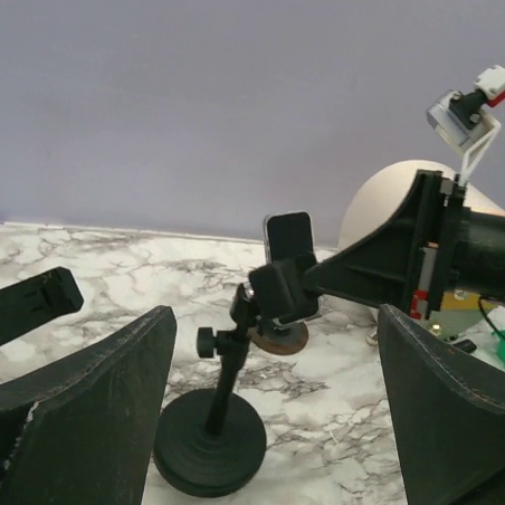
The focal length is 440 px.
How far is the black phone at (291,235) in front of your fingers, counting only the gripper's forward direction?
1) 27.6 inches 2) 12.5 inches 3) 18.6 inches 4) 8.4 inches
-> 2
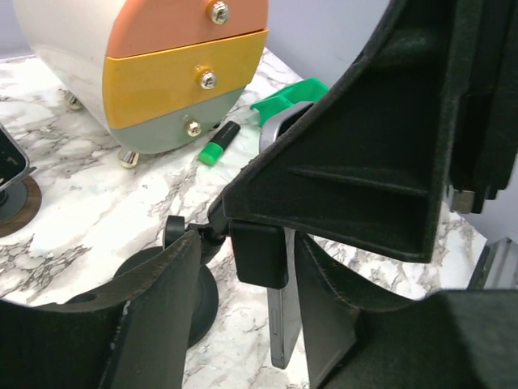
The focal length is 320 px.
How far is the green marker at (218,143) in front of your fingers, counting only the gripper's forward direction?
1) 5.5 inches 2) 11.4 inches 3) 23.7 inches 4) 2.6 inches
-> 2
